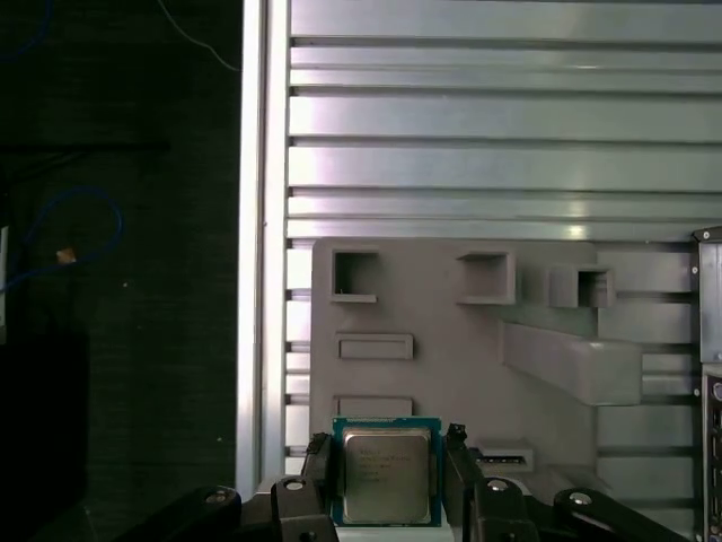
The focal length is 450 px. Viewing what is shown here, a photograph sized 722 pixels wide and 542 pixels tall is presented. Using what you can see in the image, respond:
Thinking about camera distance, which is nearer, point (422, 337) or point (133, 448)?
point (422, 337)

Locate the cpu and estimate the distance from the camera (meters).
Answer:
(386,473), 0.148 meters

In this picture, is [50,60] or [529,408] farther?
[50,60]

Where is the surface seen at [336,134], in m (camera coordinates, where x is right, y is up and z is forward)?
(-0.018, 0.111, 0.349)

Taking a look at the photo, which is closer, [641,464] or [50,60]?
[641,464]

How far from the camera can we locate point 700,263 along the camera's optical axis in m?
0.337

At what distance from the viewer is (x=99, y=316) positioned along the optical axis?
1192 millimetres

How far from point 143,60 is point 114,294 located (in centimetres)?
64.6

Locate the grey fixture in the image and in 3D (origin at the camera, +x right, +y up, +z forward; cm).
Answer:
(450, 378), at (6.9, -7.7, 33.7)

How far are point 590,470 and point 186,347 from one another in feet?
3.502

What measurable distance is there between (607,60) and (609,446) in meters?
0.304

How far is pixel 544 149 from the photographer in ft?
1.147

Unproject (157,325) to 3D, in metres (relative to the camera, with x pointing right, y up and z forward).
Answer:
(-0.541, -0.130, 1.192)

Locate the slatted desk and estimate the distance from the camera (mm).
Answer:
[496, 125], 350 mm

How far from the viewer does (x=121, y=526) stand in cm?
118.0

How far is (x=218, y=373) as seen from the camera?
1191 mm

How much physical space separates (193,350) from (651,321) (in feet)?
3.582

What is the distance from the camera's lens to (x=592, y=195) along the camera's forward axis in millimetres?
349

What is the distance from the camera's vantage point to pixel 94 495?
1.180 m

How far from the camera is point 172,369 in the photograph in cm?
118.9
